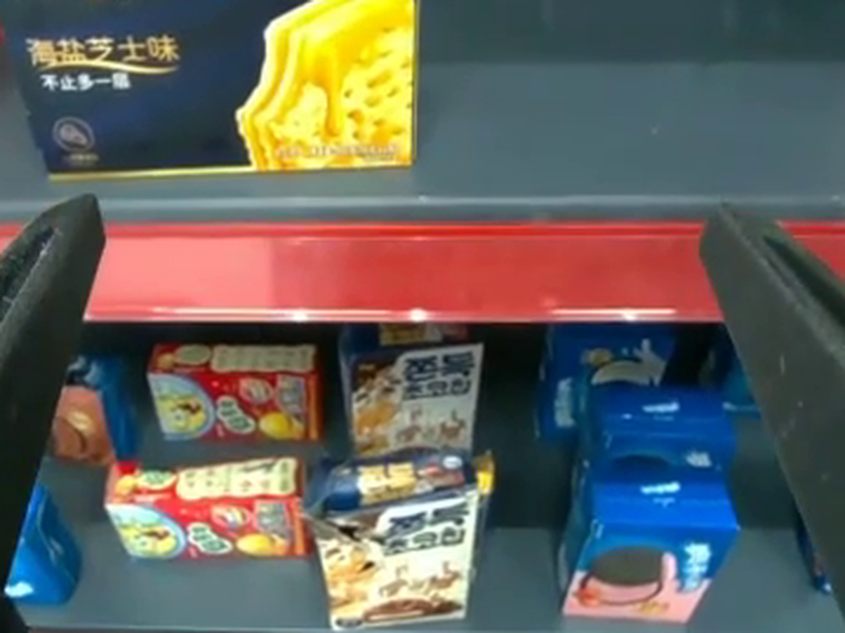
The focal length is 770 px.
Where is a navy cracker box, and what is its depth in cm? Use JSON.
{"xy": [208, 20], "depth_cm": 28.6}
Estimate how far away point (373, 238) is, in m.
0.309
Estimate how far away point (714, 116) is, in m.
0.356
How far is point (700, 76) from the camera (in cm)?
38.4
